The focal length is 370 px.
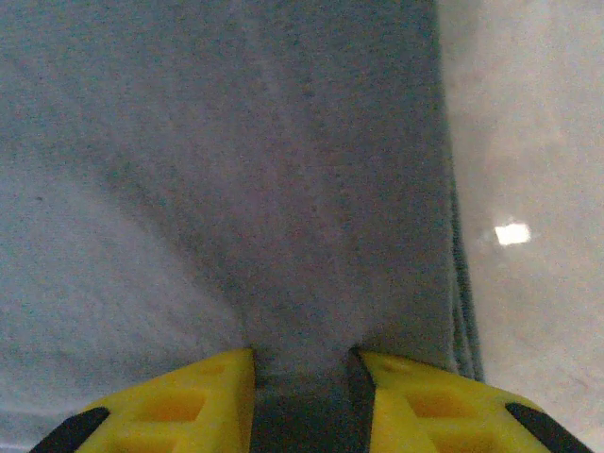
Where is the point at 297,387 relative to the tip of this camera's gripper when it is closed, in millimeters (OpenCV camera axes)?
(-1, 6, 3)

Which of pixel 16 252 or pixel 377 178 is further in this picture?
pixel 16 252

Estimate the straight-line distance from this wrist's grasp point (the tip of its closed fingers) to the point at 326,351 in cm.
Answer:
0.9

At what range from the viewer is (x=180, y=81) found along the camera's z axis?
0.063 metres

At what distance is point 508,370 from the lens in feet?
0.285

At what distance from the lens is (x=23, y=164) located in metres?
0.077

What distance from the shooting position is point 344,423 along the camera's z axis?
99 mm

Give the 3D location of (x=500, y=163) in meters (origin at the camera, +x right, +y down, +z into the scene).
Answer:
(0.034, -0.011, 0.061)

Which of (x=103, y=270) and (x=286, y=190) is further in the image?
(x=103, y=270)

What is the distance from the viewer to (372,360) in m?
0.081

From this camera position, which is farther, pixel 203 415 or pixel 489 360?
pixel 489 360

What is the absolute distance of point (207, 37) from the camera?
5.9 cm

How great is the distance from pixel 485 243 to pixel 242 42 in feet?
0.184

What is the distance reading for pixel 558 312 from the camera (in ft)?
0.248

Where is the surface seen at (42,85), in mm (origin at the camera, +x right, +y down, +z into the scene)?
(-47, -26, 67)

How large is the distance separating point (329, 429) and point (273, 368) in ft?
0.086

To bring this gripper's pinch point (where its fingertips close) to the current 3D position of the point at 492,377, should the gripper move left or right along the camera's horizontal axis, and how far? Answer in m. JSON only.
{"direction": "right", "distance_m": 0.046}

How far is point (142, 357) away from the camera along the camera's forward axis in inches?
3.98

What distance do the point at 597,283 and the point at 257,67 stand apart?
0.075 m

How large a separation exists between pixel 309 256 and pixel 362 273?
0.012 metres

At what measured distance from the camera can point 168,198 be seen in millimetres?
75

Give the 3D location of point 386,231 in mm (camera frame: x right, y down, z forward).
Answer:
(17, 1, 71)

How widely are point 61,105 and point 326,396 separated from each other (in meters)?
0.089

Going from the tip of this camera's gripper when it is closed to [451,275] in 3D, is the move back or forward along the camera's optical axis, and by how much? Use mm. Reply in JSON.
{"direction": "back", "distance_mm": 19}

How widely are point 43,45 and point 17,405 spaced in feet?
0.392
